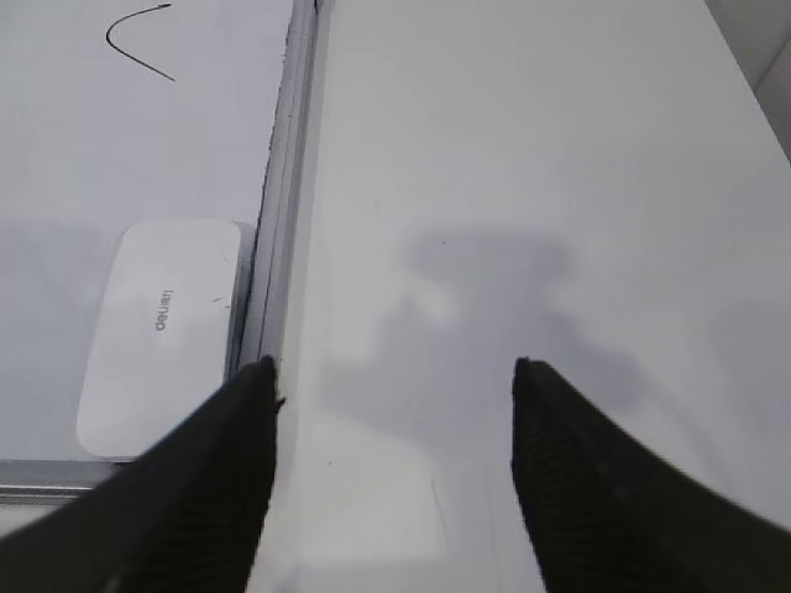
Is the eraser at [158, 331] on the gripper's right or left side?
left
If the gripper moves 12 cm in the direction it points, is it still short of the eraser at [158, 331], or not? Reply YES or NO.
YES
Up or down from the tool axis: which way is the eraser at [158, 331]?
down
